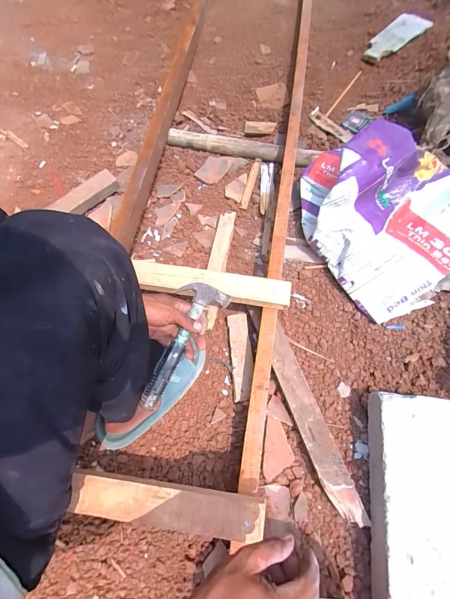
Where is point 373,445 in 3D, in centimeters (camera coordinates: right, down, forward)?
(29.5, 29.1, 56.0)

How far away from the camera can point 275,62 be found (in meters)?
1.022

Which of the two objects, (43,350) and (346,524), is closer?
(43,350)

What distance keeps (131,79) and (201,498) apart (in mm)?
1365

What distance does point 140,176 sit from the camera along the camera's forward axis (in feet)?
2.499

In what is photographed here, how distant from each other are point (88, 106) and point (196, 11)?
572mm

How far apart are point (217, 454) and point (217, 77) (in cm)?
124.6

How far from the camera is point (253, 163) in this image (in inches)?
35.05

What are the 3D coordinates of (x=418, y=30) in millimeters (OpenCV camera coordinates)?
(679, -948, 992)

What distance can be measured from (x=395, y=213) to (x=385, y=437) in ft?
1.753

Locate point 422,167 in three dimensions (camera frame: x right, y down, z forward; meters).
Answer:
(0.478, -0.321, 0.684)

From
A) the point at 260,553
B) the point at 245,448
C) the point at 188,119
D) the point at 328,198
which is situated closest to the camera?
the point at 260,553

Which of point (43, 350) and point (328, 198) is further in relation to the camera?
point (328, 198)

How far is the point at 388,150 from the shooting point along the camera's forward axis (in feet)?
2.091

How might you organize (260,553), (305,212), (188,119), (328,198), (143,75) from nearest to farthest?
(260,553) < (328,198) < (305,212) < (188,119) < (143,75)

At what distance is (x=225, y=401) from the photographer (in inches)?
24.56

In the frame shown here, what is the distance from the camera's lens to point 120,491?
46.6 centimetres

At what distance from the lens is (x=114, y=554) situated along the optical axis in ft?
1.757

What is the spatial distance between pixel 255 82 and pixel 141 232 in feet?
2.357

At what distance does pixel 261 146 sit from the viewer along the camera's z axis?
880mm

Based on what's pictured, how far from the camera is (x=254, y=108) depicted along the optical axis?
974mm

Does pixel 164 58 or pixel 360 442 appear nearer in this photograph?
pixel 360 442

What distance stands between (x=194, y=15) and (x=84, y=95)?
546mm
